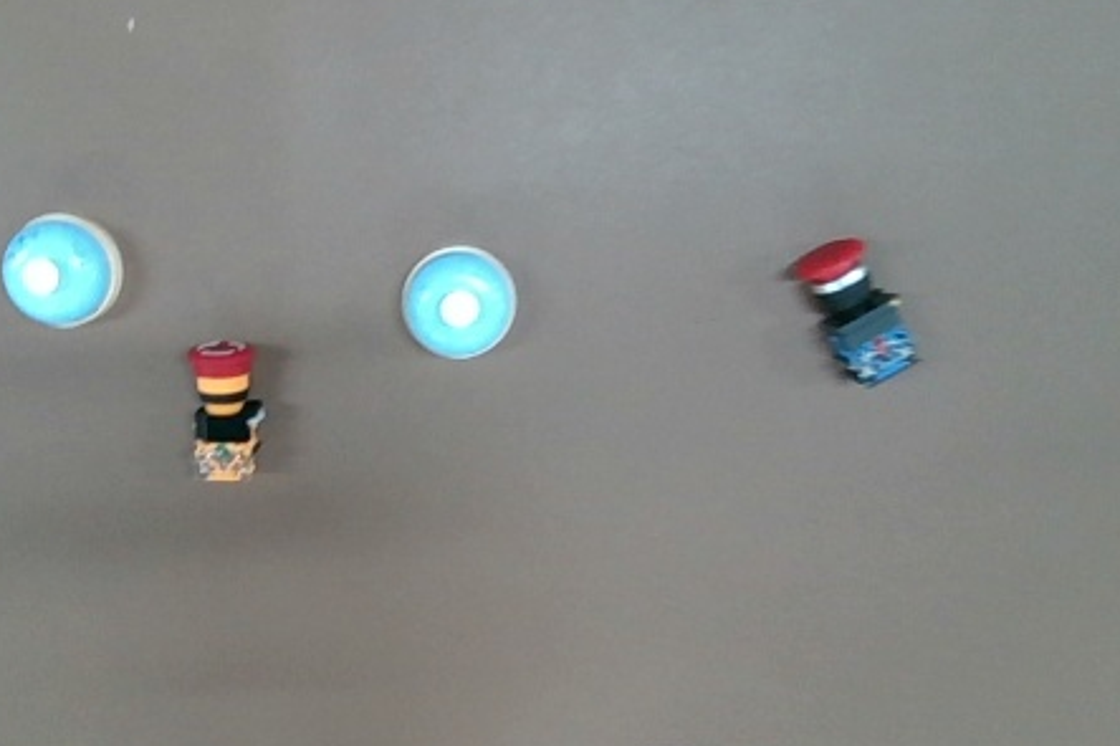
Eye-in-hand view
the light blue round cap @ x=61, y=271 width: 60 mm
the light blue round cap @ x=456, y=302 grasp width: 58 mm
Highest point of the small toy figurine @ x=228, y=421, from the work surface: 31 mm
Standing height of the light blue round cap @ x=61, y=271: 41 mm
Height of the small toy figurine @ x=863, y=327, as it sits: 27 mm
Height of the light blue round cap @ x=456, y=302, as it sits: 41 mm
